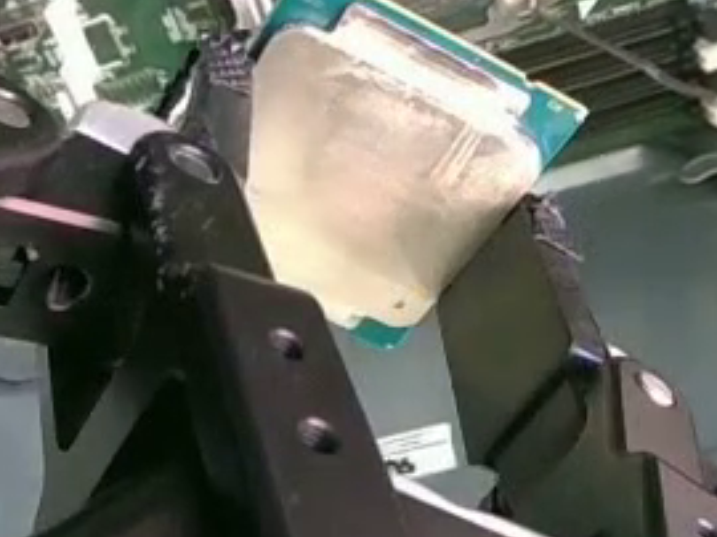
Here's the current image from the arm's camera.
Farther one, pixel (54, 243) or pixel (203, 94)? Tell me briefly. Answer: Pixel (203, 94).
How far off is pixel (54, 243) from pixel (189, 365)? Tell me briefly. Answer: Just about 2.5 centimetres.
is pixel (272, 253) closer than 7 centimetres to the camera
True or false? Answer: false
Could you tell me how far apart pixel (203, 94) and pixel (630, 179) really are? Tell me briefly. Answer: approx 24.2 centimetres
Would you say pixel (590, 57) or pixel (327, 525) is farther from the camera? Tell me briefly. Answer: I think pixel (590, 57).
how far is it pixel (327, 525) to pixel (272, 253)
Tell me briefly. Answer: Around 8.7 centimetres.
